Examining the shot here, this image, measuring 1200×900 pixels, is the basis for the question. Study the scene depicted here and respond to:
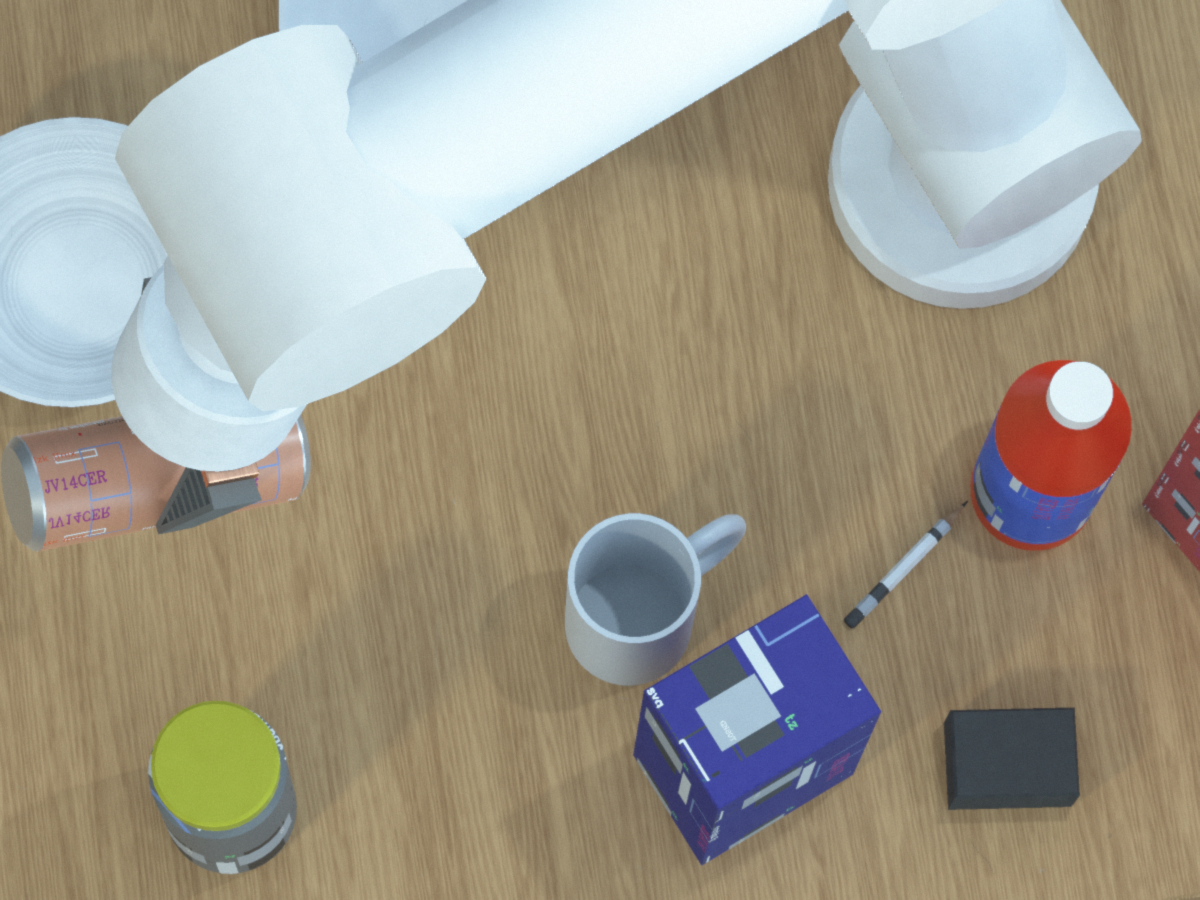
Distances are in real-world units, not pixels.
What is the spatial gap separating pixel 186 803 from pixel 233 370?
1.266 feet

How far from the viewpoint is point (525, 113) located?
162.7cm

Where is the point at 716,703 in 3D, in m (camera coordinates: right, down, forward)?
(0.055, 0.119, 1.955)

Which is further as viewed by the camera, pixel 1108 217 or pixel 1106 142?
pixel 1108 217

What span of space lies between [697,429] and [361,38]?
0.909 ft

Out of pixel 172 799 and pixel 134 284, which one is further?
pixel 134 284

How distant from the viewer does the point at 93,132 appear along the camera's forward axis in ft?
7.06

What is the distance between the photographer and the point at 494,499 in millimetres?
2146

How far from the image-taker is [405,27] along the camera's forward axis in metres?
2.21

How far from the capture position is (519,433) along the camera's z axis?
7.074 feet

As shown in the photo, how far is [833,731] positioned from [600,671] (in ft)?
0.62

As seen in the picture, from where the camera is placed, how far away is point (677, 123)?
7.226 feet

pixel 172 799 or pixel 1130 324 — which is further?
pixel 1130 324

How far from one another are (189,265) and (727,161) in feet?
2.00

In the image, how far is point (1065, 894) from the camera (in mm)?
2100

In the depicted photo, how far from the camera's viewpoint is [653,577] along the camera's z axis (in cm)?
213.4

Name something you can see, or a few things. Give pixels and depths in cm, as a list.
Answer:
- block (1011, 758): 208.2 cm
- bottle (1050, 454): 200.7 cm

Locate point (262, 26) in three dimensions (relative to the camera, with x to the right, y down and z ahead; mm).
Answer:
(-180, -226, 2211)
